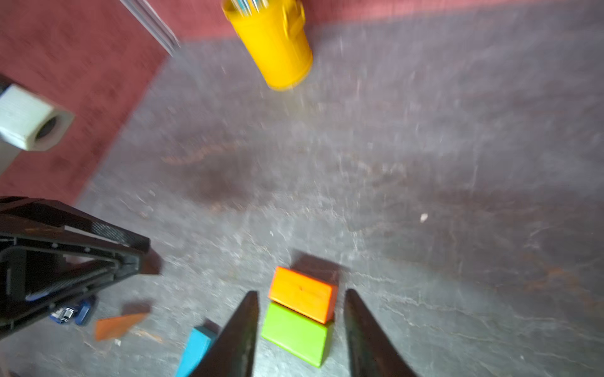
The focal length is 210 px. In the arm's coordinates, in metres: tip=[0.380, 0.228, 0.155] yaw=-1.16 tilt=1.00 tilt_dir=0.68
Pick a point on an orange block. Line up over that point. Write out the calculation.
Orange block: at (307, 295)
Where the gripper would land: (352, 305)
Offset right in the picture ≈ -0.036 m
Offset up in the picture ≈ 0.007 m
Picture right, in the arm's axes = (cos(yaw), sin(yaw)) = (cos(-1.16), sin(-1.16)) = (0.399, -0.917)
Picture up, in the arm's axes = (-sin(yaw), cos(yaw)) = (0.917, 0.399)
Move = offset right × picture right + offset up × picture up = -0.036 × (0.399, -0.917) + 0.007 × (0.917, 0.399) = (-0.008, 0.036) m
Target = tip + move = (0.380, 0.228) + (-0.008, 0.036) = (0.372, 0.264) m
Length of the move = √((-0.008)² + 0.036²) = 0.037 m
Lined up before the move (within 0.02 m)? 0.037 ≥ 0.02, so no
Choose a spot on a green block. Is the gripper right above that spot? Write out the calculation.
Green block: at (299, 334)
Where the gripper would land: (352, 305)
Offset right in the picture ≈ -0.046 m
Offset up in the picture ≈ -0.023 m
Picture right, in the arm's axes = (cos(yaw), sin(yaw)) = (cos(-1.16), sin(-1.16)) = (0.399, -0.917)
Picture up, in the arm's axes = (-sin(yaw), cos(yaw)) = (0.917, 0.399)
Move = offset right × picture right + offset up × picture up = -0.046 × (0.399, -0.917) + (-0.023) × (0.917, 0.399) = (-0.039, 0.033) m
Target = tip + move = (0.380, 0.228) + (-0.039, 0.033) = (0.341, 0.261) m
Length of the move = √((-0.039)² + 0.033²) = 0.051 m
Lined up (within 0.02 m)? 0.051 ≥ 0.02, so no
